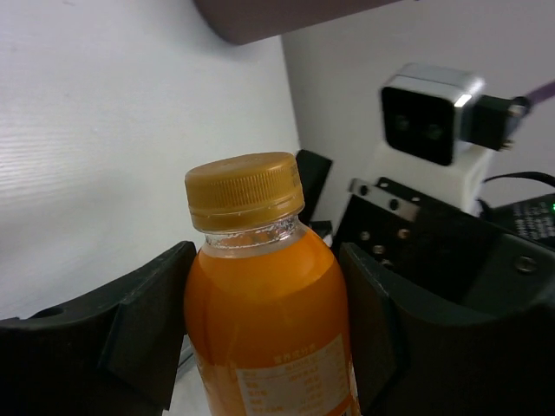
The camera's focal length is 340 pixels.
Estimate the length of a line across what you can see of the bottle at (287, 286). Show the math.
Actual size ≈ 5.5 cm
Edges: (185, 298), (343, 280)
Size in the image = √((343 − 185)² + (298 − 280)²) = 159 px
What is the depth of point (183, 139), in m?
0.367
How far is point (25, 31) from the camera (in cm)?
23.7
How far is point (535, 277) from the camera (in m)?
0.128
